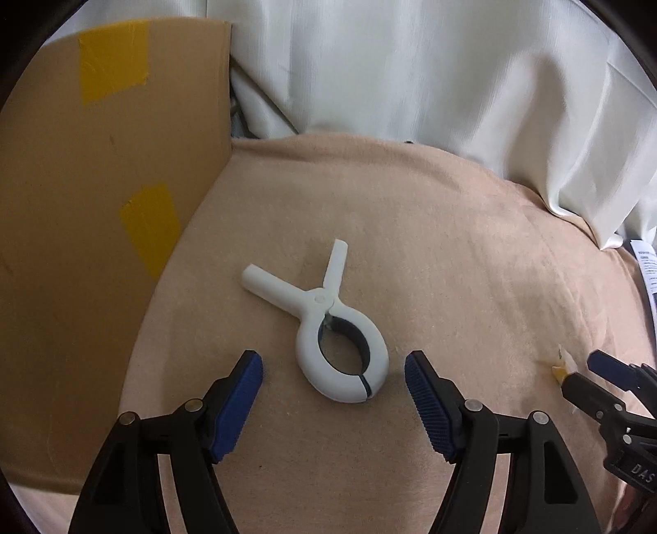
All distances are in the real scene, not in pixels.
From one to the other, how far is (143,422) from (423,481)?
0.122 m

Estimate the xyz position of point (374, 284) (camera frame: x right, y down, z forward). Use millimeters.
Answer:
(26, -1, 152)

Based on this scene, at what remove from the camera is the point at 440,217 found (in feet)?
0.663

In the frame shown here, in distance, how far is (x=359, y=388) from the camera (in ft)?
0.334

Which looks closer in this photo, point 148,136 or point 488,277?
point 148,136

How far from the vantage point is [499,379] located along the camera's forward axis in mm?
120

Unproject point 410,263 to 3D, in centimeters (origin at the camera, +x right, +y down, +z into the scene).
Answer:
(5.3, -1.5, 16.6)

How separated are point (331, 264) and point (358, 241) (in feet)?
0.129

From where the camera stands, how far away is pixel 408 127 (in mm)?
234

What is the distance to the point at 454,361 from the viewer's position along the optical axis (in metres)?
0.127

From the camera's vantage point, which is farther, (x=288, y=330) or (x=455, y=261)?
(x=455, y=261)

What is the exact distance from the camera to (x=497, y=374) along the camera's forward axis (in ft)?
0.401

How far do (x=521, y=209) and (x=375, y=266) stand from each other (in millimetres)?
240

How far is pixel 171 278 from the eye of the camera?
14.3 cm

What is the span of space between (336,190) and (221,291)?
0.130 m

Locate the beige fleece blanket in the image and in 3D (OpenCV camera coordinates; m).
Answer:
(451,255), at (0.092, -0.023, 0.176)

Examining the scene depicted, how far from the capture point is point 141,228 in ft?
0.373

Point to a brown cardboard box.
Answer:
[102, 229]

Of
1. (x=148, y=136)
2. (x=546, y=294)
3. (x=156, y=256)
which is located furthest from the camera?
(x=546, y=294)

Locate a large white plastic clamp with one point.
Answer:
[328, 324]
